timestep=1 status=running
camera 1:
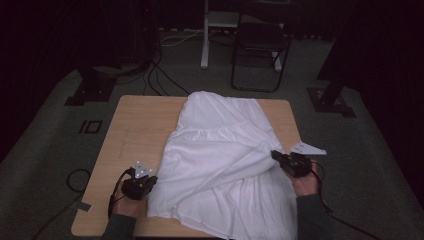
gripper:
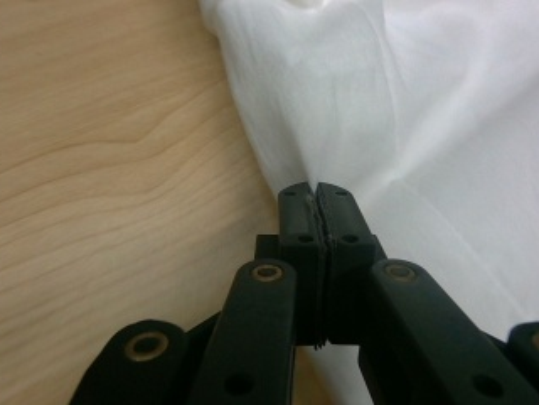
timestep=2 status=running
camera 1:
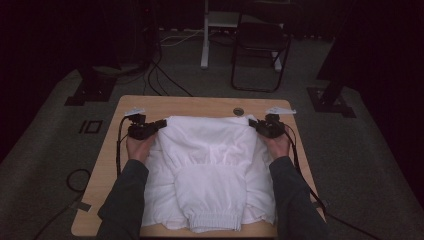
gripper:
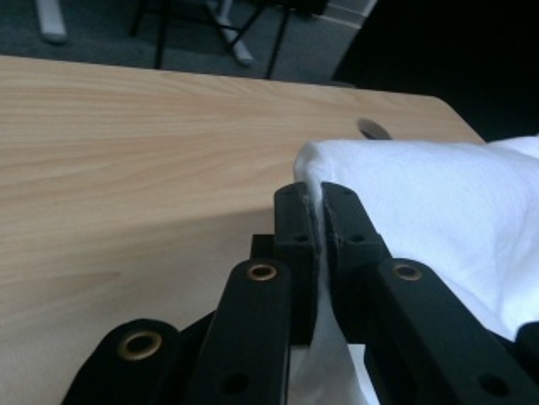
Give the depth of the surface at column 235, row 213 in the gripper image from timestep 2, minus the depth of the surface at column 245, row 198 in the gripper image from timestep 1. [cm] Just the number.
12.0
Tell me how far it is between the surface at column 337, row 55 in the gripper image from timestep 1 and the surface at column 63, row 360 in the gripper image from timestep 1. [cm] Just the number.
16.6
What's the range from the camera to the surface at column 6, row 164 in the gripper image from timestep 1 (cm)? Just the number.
15.7
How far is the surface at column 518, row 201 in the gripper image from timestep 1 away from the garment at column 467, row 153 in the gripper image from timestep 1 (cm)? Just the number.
2.9
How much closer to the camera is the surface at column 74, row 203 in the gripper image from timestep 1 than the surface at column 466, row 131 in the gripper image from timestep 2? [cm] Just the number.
40.0
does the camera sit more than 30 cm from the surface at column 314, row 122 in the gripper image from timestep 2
Yes
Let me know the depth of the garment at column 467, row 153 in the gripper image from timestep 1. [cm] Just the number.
15.8
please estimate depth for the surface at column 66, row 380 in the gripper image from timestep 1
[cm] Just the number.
12.3
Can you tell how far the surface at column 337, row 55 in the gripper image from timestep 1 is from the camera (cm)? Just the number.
16.9
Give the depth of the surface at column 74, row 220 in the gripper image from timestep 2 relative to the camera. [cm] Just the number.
21.7
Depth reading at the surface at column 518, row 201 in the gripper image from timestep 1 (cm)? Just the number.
14.8
